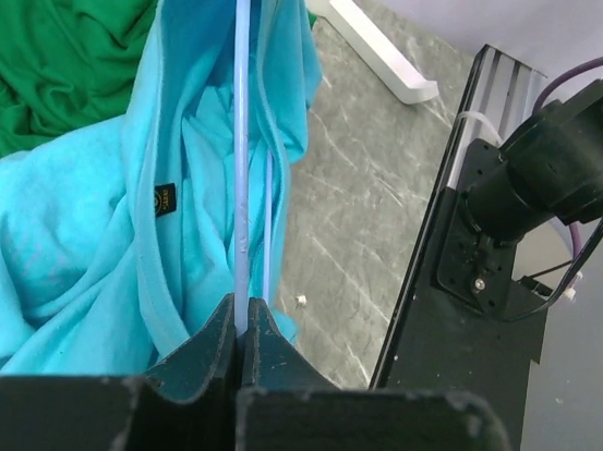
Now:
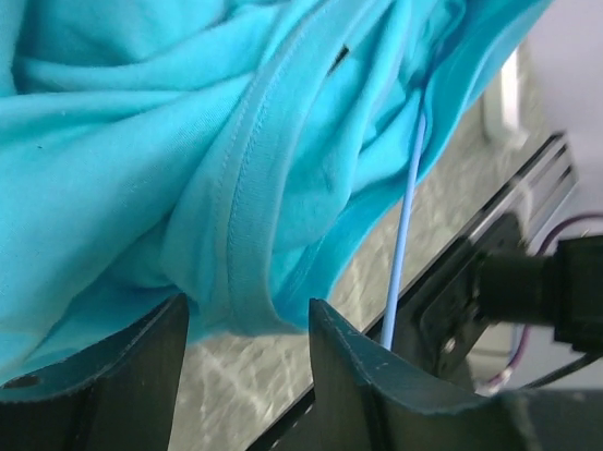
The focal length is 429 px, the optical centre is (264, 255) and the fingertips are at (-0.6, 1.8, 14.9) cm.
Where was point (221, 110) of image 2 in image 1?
[128, 269]
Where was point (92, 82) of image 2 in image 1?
[66, 300]
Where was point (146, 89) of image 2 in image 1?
[91, 286]
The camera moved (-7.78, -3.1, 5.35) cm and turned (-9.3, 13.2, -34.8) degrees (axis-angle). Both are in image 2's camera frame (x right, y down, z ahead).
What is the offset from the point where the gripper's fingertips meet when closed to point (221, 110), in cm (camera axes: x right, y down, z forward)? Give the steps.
In image 1: (128, 269)
Lens distortion: small
Corrected for the turn = (128, 269) rotated by (9.3, -13.2, 34.8) degrees = (51, 78)
Shift in x = 51 - 221 = -170 px
Pixels from centre = 51 - 264 = -213 px
Depth = (focal length * move right - pixels from centre * move ahead) / shift = (429 * (-7.78) - (-213) * 5.35) / (-170) = (-3337.62 - (-1139.55)) / (-170) = -2198.07 / (-170) = 12.9 cm
Right of the camera = (x - centre x) * depth / focal length = (221 - 264) * 12.9 / 429 = -1.3 cm
Down from the camera = (y - centre y) * depth / focal length = (110 - 255) * 12.9 / 429 = -4.4 cm
From the fingertips = (right, down, depth) - fingertips = (-1.3, -4.4, 12.9) - (-0.6, 1.8, 14.9) = (-0.7, -6.2, -2.0) cm
Would closing now pinch that exact spot? no
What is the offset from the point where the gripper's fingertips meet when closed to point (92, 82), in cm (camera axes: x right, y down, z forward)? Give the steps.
In image 1: (66, 300)
Lens distortion: small
Corrected for the turn = (66, 300) rotated by (9.3, -13.2, 34.8) degrees = (-36, 61)
Shift in x = -36 - 92 = -128 px
Pixels from centre = -36 - 264 = -300 px
Depth = (focal length * move right - pixels from centre * move ahead) / shift = (429 * (-7.78) - (-300) * 5.35) / (-128) = (-3337.62 - (-1605)) / (-128) = -1732.62 / (-128) = 13.5 cm
Right of the camera = (x - centre x) * depth / focal length = (92 - 264) * 13.5 / 429 = -5.4 cm
Down from the camera = (y - centre y) * depth / focal length = (82 - 255) * 13.5 / 429 = -5.4 cm
From the fingertips = (right, down, depth) - fingertips = (-5.4, -5.4, 13.5) - (-0.6, 1.8, 14.9) = (-4.8, -7.2, -1.4) cm
Would closing now pinch that exact spot? no
